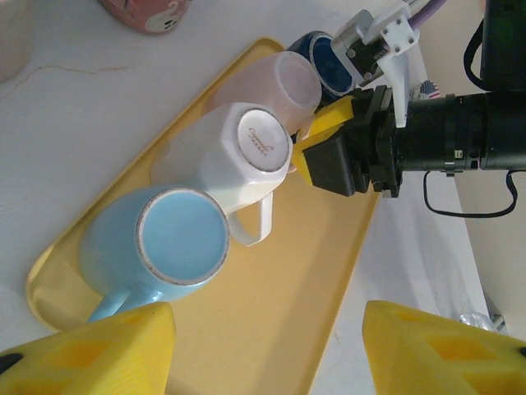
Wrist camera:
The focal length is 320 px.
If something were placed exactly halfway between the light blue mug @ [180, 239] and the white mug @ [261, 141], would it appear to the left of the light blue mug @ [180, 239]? no
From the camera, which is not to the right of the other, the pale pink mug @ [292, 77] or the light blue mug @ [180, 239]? the light blue mug
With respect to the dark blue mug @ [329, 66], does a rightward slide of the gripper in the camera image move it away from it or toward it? toward it
